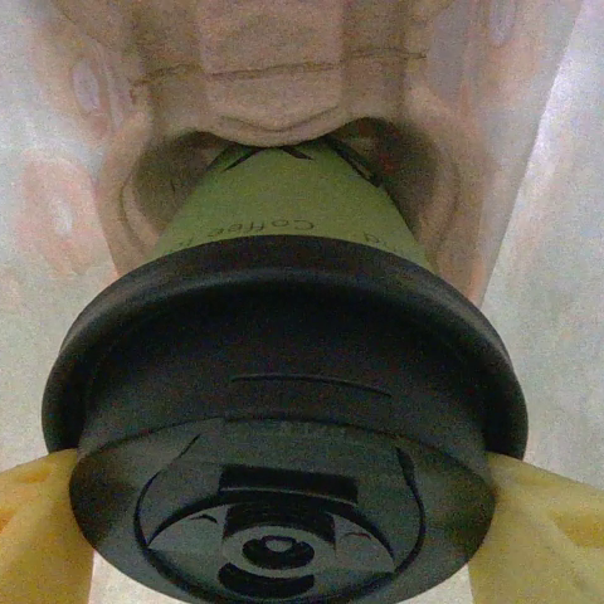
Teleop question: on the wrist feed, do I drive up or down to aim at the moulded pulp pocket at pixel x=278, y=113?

up

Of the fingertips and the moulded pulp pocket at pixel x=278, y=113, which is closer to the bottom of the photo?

the fingertips

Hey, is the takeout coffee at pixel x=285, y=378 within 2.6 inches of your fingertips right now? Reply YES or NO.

YES

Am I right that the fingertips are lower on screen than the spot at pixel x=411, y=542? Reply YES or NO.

NO

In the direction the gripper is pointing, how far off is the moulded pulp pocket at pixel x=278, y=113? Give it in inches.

~2.4 inches

